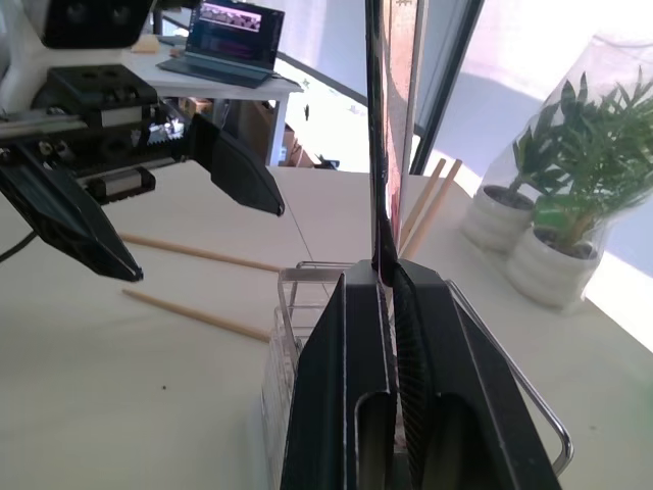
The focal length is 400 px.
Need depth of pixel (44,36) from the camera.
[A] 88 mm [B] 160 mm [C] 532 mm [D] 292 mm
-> B
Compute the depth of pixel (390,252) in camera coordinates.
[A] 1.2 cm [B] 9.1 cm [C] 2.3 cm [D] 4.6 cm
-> B
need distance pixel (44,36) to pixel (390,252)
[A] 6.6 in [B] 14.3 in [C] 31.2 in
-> A
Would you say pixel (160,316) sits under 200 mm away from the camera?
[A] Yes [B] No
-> B
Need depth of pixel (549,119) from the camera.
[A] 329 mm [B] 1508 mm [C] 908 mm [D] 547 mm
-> D
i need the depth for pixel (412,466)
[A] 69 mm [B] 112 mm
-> A
